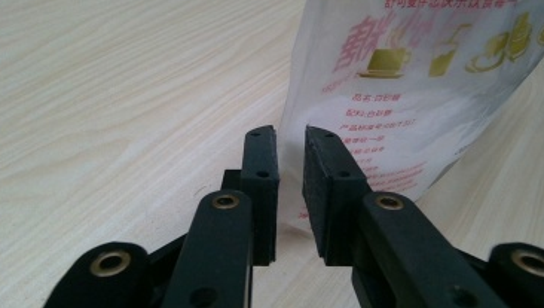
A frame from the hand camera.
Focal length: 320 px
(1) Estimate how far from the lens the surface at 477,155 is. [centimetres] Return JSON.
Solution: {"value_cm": 24.5}
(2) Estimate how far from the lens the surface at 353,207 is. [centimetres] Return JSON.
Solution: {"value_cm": 8.2}
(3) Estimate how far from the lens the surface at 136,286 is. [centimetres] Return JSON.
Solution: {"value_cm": 5.3}
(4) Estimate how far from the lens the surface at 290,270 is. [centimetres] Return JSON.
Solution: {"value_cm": 17.1}
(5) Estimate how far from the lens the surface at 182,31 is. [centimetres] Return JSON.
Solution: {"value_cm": 28.2}
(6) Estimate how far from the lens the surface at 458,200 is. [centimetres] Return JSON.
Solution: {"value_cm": 21.7}
